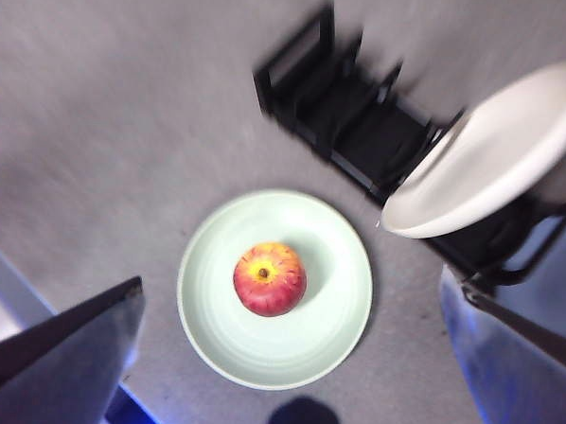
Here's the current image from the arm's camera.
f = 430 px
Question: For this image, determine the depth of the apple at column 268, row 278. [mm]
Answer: 394mm.

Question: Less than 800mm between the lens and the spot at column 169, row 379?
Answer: Yes.

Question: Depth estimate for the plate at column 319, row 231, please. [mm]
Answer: 463mm.

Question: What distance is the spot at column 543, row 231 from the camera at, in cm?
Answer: 43.1cm.

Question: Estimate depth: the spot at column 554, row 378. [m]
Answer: 0.080m.

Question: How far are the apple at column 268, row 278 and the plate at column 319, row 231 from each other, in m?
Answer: 0.096m.

